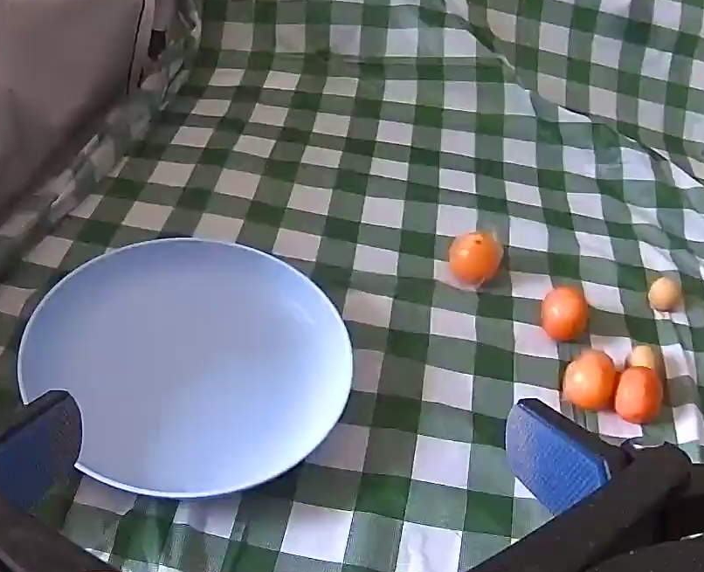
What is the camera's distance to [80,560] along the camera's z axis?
0.064 m

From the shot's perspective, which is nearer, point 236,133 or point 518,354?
point 518,354

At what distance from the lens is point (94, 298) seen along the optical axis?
392mm

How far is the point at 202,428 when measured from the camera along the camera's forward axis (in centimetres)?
34.8

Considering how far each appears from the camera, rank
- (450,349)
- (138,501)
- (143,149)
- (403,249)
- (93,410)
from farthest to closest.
(143,149) > (403,249) > (450,349) > (93,410) > (138,501)

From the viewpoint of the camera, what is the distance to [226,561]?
0.302m

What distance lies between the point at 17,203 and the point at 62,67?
4.56 inches

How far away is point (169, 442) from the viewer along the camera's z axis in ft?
1.110

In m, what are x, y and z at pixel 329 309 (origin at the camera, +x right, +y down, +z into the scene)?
(-0.014, 0.014, 0.403)

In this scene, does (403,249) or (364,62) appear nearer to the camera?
(403,249)

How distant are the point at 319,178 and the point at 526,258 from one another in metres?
0.183

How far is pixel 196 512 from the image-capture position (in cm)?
31.6

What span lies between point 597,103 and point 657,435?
0.373 m

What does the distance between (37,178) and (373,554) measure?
14.34 inches

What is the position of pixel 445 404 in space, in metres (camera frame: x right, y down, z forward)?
(0.058, 0.072, 0.392)

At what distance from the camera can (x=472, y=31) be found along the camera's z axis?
60.1cm

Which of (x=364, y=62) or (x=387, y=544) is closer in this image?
(x=387, y=544)

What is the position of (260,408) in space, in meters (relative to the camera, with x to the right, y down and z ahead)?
(-0.051, 0.069, 0.362)

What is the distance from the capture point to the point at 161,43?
597 millimetres

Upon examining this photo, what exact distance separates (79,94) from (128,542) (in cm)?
36.0

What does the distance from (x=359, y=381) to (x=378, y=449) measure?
1.95 inches

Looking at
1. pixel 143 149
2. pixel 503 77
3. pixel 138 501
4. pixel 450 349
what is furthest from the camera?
pixel 503 77

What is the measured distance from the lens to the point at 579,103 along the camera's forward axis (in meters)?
0.621
